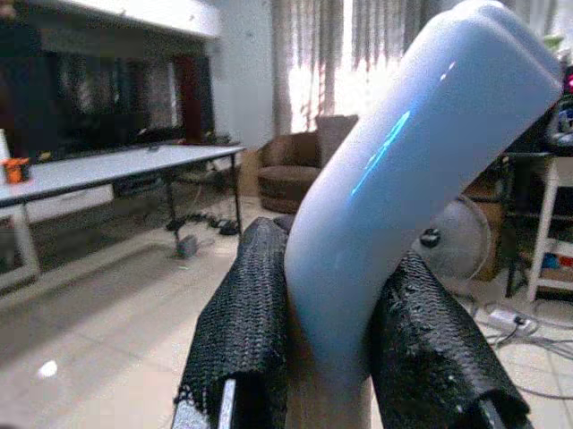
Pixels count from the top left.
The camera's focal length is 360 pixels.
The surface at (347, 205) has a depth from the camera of 6.4 centimeters.
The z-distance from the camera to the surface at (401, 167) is 6.2 centimeters.
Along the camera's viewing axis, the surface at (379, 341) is 6.6 centimeters out.
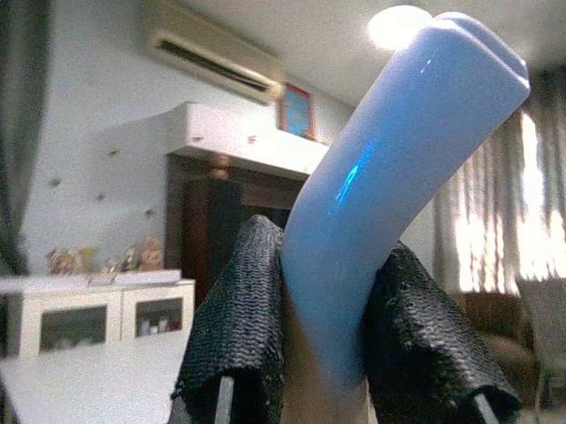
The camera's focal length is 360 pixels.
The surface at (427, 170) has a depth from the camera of 6.8 centimeters.
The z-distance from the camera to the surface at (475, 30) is 6.7 centimeters.
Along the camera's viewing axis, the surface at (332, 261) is 6.9 centimeters out.
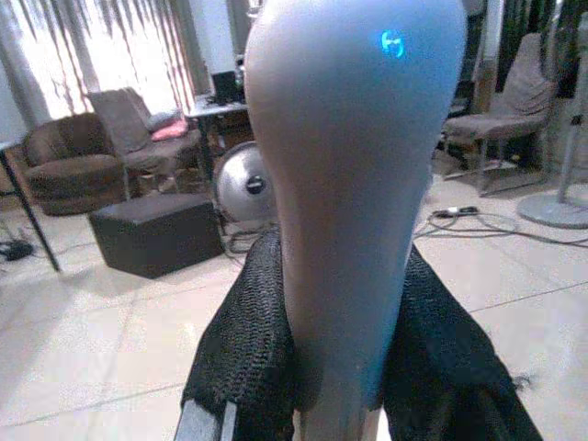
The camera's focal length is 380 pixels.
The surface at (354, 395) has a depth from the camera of 6.7 centimeters.
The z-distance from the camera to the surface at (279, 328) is 6.0 centimeters.
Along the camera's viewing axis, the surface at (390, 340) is 6.5 centimeters out.
